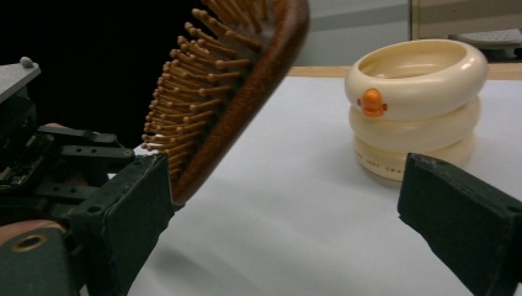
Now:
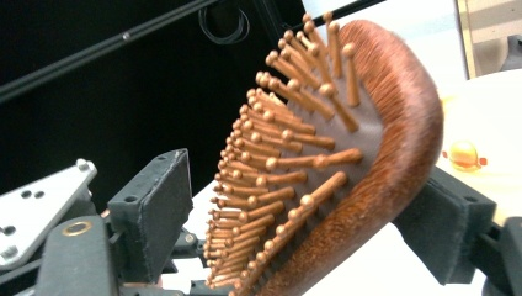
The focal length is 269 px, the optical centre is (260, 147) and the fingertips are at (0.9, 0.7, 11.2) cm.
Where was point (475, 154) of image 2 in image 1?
[379, 100]
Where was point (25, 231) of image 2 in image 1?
out of view
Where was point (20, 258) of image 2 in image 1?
out of view
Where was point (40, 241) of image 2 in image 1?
out of view
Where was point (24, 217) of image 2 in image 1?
out of view
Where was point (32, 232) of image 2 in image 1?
out of view
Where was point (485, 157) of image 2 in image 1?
[386, 103]
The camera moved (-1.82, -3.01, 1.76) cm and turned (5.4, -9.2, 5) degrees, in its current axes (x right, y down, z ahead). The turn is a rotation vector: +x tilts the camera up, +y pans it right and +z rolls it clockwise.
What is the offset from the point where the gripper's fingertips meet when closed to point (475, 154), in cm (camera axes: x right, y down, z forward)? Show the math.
Match in image 1: (379, 100)
Lens distortion: small
Without the rotation = (379, 100) rotated by (-5.4, 9.2, -5) degrees = (429, 110)
Disparity in x = 429 − 475 = -46 px
Pixels from centre = 429 − 260 = 169 px
Depth = (focal length × move right − pixels from centre × move ahead) ÷ disparity = (269 × (-1.82) − 169 × 1.76) ÷ (-46) = (-489.58 − 297.44) ÷ (-46) = -787.02 ÷ (-46) = 17.1 cm
Right of the camera ≈ 13.9 cm
Down from the camera ≈ 0.5 cm
From the fingertips = (right, down, depth) − fingertips = (13.9, 0.5, 17.1) − (0.9, 0.7, 11.2) = (13.0, -0.2, 5.9) cm
Between the fingers? no
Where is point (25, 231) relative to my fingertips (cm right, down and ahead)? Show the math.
Match in image 1: out of view, so can't triangulate
Depth ≈ 12.9 cm
Right of the camera = (x − centre x) × depth ÷ focal length = (25 − 260) × 12.9 ÷ 269 = -11.3 cm
Down from the camera = (y − centre y) × depth ÷ focal length = (231 − 147) × 12.9 ÷ 269 = 4.0 cm
From the fingertips = (right, down, depth) − fingertips = (-11.3, 4.0, 12.9) − (0.9, 0.7, 11.2) = (-12.2, 3.3, 1.7) cm
Between the fingers? no
